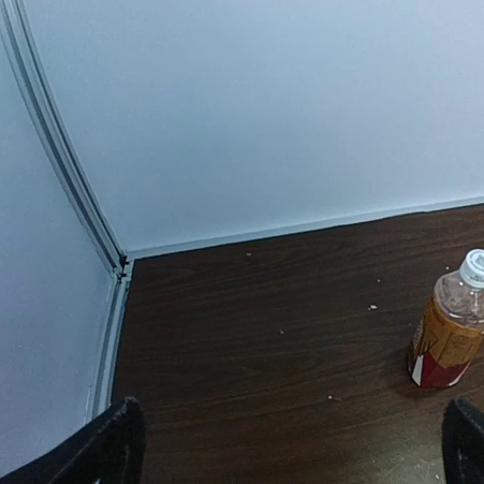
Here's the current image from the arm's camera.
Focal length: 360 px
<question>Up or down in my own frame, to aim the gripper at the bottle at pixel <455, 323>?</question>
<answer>Go down.</answer>
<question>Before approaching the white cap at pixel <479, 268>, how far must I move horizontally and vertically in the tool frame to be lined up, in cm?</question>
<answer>You'd move 15 cm right and 5 cm down.</answer>
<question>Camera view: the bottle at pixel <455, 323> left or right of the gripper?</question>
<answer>Right, as far as I can tell.</answer>
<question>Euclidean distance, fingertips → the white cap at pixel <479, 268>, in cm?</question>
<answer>roughly 24 cm</answer>
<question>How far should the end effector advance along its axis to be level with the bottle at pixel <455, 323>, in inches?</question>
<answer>Roughly 7 in ahead of the tips.</answer>
